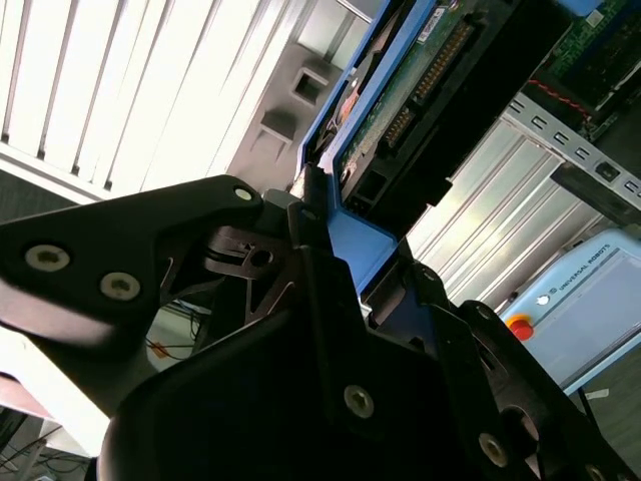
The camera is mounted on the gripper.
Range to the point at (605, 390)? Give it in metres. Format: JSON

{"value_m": 1.956}

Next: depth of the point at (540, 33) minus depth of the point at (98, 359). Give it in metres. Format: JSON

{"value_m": 0.034}

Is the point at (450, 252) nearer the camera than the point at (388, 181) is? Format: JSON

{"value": false}

